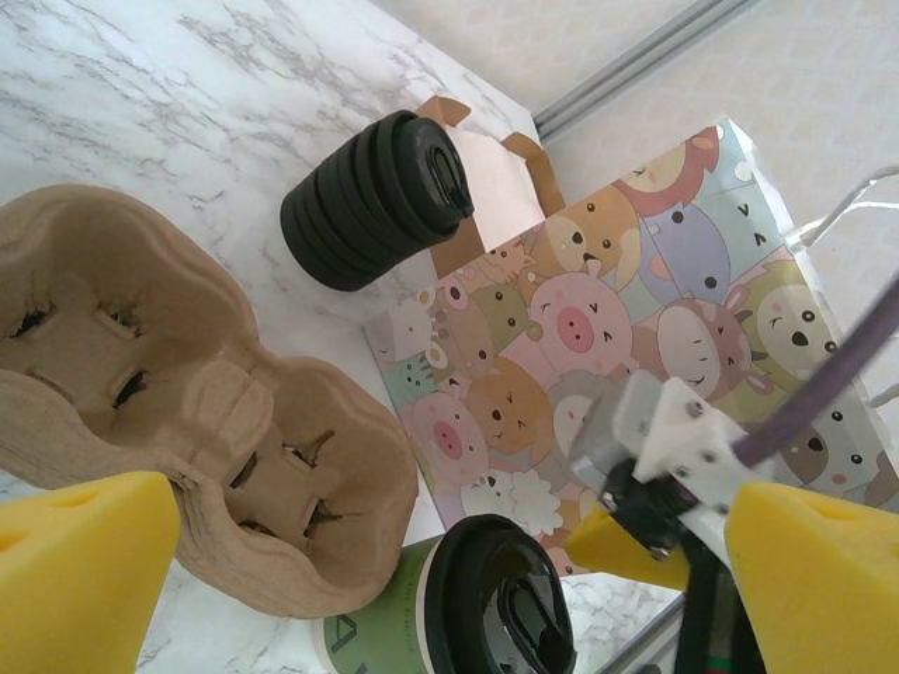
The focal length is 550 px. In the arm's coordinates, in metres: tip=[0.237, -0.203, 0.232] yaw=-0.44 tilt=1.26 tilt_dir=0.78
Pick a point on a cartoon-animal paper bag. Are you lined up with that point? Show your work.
Cartoon-animal paper bag: at (632, 339)
Spot straight below the gripper: (50, 608)
Gap right in the image ≈ 0.175 m
Gap up in the image ≈ 0.135 m
Image right, in the arm's axes = (cos(yaw), sin(yaw)) = (cos(-0.44), sin(-0.44)) = (0.905, -0.426)
Image up, in the arm's axes = (-sin(yaw), cos(yaw)) = (0.426, 0.905)
Move = gap right × image right + gap up × image up = 0.175 × (0.905, -0.426) + 0.135 × (0.426, 0.905) = (0.216, 0.048) m
Target = tip + move = (0.237, -0.203) + (0.216, 0.048) = (0.453, -0.155) m
Distance to move = √(0.216² + 0.048²) = 0.221 m
Lined up (within 0.02 m)? 0.221 ≥ 0.02, so no
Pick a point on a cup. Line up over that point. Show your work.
Cup: at (471, 611)
Spot straight below the gripper: (50, 608)
Gap right in the image ≈ 0.121 m
Gap up in the image ≈ 0.003 m
Image right, in the arm's axes = (cos(yaw), sin(yaw)) = (cos(-0.44), sin(-0.44)) = (0.905, -0.426)
Image up, in the arm's axes = (-sin(yaw), cos(yaw)) = (0.426, 0.905)
Move = gap right × image right + gap up × image up = 0.121 × (0.905, -0.426) + 0.003 × (0.426, 0.905) = (0.111, -0.049) m
Target = tip + move = (0.237, -0.203) + (0.111, -0.049) = (0.348, -0.252) m
Distance to move = √(0.111² + (-0.049)²) = 0.121 m
Lined up to begin with (within 0.02 m)? 0.121 ≥ 0.02, so no
